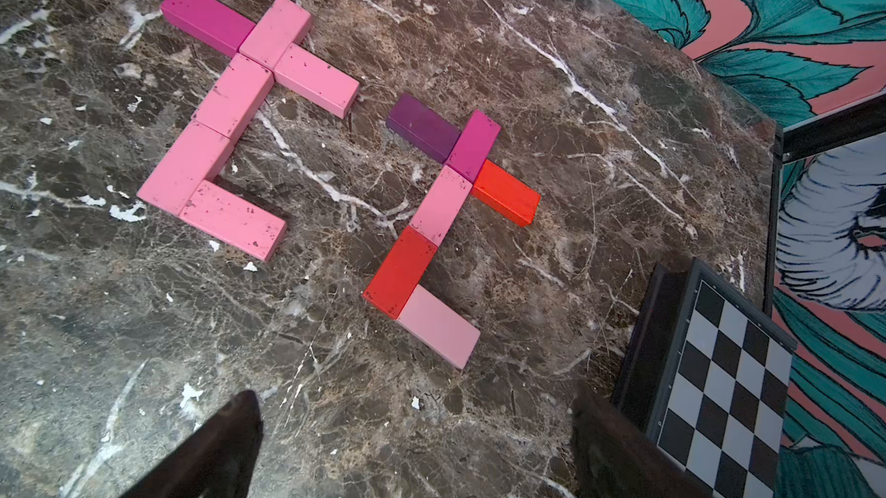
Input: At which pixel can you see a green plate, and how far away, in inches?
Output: Not in view
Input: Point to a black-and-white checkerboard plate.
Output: column 727, row 399
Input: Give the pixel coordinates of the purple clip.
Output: Not in view
